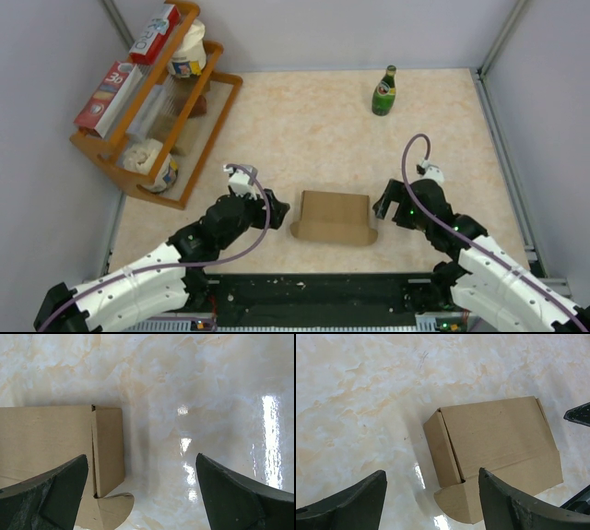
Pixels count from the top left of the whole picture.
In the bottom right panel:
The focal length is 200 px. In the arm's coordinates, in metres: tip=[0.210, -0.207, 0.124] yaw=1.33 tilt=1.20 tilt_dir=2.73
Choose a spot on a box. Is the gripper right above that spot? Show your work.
Box: at (498, 443)
Where the gripper would land: (397, 488)
Error right in the picture: about 0.116 m
Error up in the picture: about 0.055 m
Picture right, in the arm's axes = (cos(yaw), sin(yaw)) = (cos(1.33), sin(1.33)) = (0.238, 0.971)
Picture up, in the arm's axes = (-sin(yaw), cos(yaw)) = (-0.971, 0.238)
Move = error right * picture right + error up * picture up = 0.116 * (0.238, 0.971) + 0.055 * (-0.971, 0.238) = (-0.026, 0.126) m
Goal = tip + move = (0.210, -0.207) + (-0.026, 0.126) = (0.184, -0.081) m
Length of the move = sqrt((-0.026)^2 + 0.126^2) = 0.129 m
Lined up (within 0.02 m)? 0.129 >= 0.02, so no
